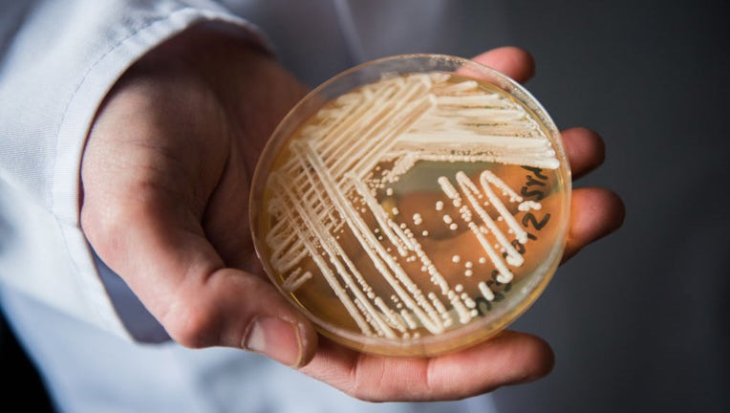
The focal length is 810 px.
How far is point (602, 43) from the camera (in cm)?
31.7
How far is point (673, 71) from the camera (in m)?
0.32
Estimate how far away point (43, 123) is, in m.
0.23
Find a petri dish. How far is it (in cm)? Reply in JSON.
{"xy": [414, 204], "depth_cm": 22.9}
